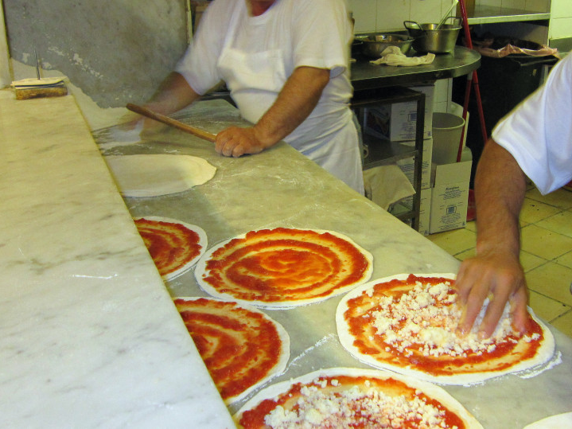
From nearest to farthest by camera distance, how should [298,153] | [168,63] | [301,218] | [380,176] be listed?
1. [301,218]
2. [298,153]
3. [168,63]
4. [380,176]

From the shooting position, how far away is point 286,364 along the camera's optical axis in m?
1.03

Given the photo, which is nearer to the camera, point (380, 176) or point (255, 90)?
point (255, 90)

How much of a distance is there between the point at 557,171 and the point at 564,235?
267 cm

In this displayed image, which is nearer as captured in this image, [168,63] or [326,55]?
[326,55]

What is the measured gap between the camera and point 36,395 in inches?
23.3

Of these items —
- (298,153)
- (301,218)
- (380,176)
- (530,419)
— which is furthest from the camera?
(380,176)

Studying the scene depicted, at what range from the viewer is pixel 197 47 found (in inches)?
105

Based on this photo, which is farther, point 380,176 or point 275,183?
point 380,176

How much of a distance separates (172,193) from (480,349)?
112 centimetres

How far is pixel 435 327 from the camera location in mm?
1114

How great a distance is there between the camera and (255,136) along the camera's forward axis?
215cm

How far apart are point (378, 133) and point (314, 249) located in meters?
2.42

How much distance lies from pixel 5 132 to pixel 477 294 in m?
1.25

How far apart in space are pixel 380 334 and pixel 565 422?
37cm

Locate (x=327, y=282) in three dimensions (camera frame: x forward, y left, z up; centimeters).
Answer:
(132, -10, -16)

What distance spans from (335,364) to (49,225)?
55 cm

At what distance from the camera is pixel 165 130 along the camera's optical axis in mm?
2508

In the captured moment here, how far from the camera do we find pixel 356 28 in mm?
4176

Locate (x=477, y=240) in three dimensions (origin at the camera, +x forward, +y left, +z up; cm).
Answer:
(134, -46, -6)

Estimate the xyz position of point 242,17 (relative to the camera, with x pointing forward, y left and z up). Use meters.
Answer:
(2.47, 0.19, 0.85)

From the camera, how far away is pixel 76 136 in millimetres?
1488

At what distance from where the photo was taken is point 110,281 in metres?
0.80
